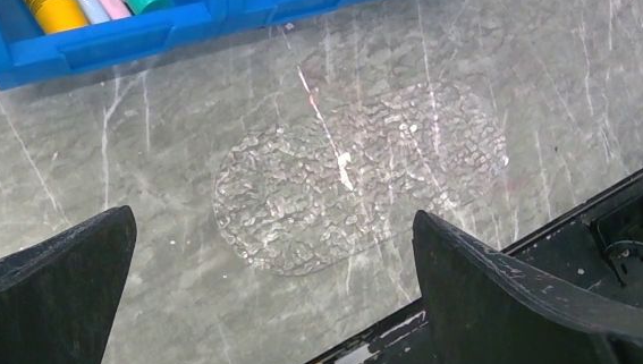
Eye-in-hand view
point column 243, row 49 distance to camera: 39.6 cm
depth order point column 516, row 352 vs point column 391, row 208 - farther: point column 391, row 208
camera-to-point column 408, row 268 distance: 41.6 cm
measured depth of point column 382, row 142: 43.2 cm
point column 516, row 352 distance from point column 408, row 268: 33.7 cm
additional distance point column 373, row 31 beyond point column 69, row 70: 15.1 cm
